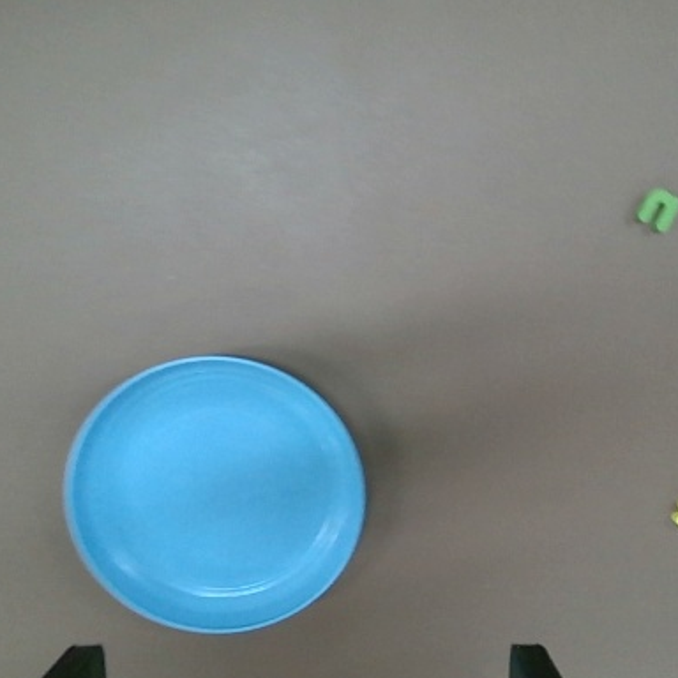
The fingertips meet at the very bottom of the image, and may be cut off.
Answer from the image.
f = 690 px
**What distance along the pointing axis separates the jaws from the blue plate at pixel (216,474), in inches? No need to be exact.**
~12 in.

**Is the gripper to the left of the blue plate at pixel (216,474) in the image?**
No.

